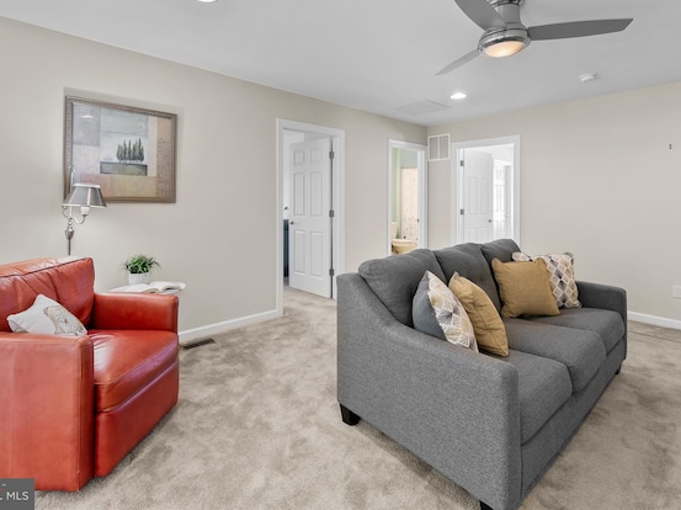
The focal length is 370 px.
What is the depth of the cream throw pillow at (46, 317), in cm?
174.8
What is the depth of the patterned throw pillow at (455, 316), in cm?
166.4
